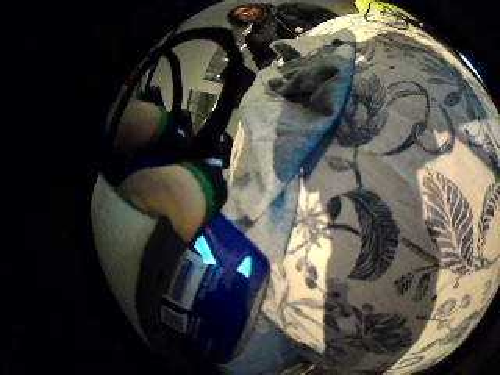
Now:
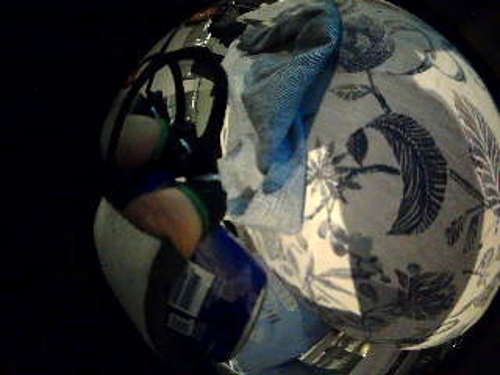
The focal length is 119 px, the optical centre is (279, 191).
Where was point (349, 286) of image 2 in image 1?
[315, 316]
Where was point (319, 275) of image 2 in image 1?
[292, 302]
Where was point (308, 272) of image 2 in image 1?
[283, 298]
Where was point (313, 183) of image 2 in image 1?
[298, 226]
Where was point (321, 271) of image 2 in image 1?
[294, 298]
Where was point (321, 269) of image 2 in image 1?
[294, 297]
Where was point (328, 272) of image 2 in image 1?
[300, 301]
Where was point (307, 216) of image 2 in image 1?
[289, 251]
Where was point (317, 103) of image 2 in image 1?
[313, 166]
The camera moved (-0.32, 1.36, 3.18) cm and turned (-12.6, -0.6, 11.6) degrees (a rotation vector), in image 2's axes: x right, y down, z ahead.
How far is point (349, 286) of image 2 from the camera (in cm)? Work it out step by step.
Same point in image 1: (315, 316)
Lens distortion: too large to triangulate
Estimated depth ≈ 9.8 cm
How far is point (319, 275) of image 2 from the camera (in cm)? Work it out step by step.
Same point in image 1: (292, 302)
Lens distortion: too large to triangulate
Estimated depth ≈ 13.9 cm
